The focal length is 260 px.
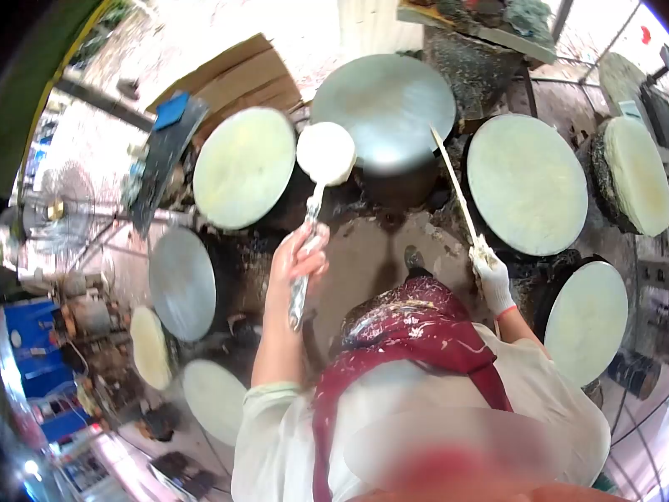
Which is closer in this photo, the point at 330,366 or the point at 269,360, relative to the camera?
the point at 330,366

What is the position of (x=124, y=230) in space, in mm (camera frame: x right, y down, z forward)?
(-2112, -243, 1942)

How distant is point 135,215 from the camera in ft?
2.79

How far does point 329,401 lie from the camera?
0.826ft

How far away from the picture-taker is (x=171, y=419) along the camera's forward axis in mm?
1703

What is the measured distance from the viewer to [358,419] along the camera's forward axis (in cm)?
20.0

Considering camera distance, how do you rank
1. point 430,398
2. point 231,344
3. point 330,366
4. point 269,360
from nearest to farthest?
1. point 430,398
2. point 330,366
3. point 269,360
4. point 231,344

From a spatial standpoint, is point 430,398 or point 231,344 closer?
point 430,398

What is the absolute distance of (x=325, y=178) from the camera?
1.363ft

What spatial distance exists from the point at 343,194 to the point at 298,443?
117.8 cm

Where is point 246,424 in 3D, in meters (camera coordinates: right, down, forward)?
(-0.123, 0.230, 0.275)

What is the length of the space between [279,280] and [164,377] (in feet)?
3.09

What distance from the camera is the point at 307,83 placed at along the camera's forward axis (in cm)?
158.5

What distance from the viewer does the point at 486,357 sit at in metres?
0.23

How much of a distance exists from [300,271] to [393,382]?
7.04 inches

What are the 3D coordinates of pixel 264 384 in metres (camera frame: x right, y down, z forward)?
(-0.115, 0.211, 0.362)

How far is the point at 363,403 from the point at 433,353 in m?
0.11

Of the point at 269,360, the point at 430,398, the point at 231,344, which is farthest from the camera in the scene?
the point at 231,344

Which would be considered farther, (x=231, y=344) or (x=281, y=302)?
(x=231, y=344)

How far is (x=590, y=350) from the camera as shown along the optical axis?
449 mm

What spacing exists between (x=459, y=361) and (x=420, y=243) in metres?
1.14

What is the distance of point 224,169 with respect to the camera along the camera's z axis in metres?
0.72

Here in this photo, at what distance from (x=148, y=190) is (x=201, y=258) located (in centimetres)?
42.6
